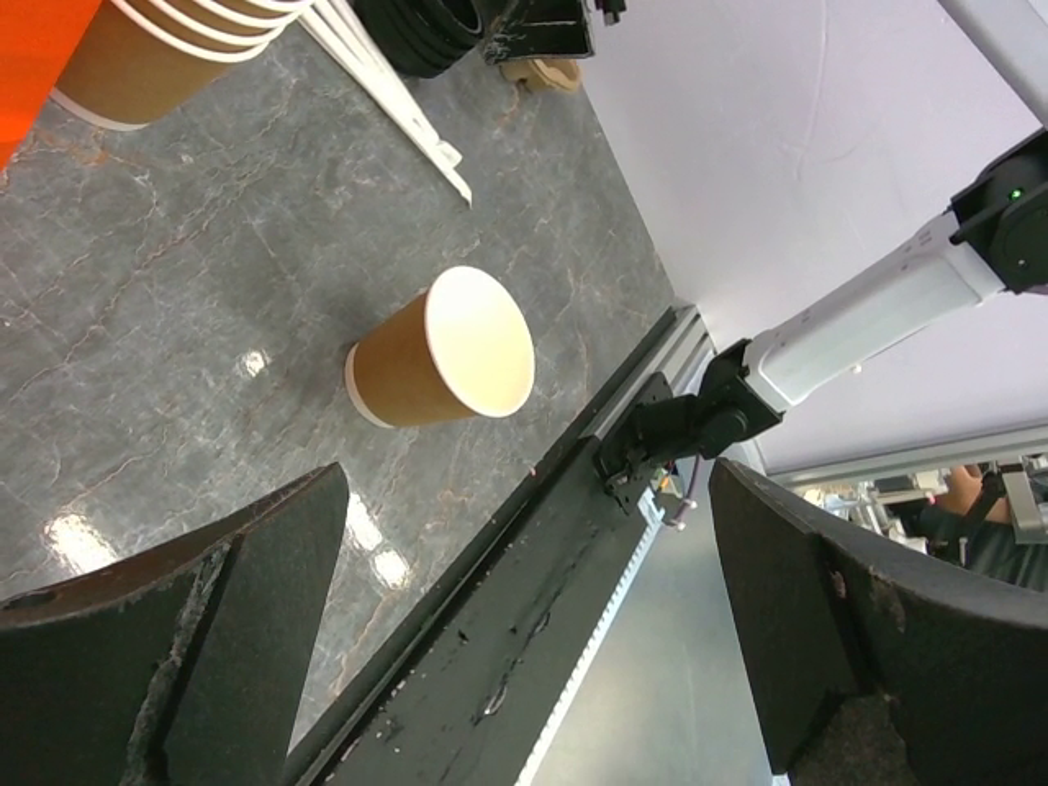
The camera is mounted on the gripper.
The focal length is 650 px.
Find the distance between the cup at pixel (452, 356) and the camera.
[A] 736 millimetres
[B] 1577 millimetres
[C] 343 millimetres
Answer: [C] 343 millimetres
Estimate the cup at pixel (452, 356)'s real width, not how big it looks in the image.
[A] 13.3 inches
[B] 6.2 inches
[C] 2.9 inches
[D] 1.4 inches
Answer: [C] 2.9 inches
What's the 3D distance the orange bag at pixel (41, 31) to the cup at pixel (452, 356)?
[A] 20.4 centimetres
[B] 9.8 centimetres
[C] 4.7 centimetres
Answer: [A] 20.4 centimetres
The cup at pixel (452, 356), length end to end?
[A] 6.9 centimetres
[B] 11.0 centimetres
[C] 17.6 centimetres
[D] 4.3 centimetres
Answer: [B] 11.0 centimetres
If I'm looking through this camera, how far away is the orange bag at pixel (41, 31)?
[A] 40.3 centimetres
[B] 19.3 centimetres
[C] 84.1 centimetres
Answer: [B] 19.3 centimetres
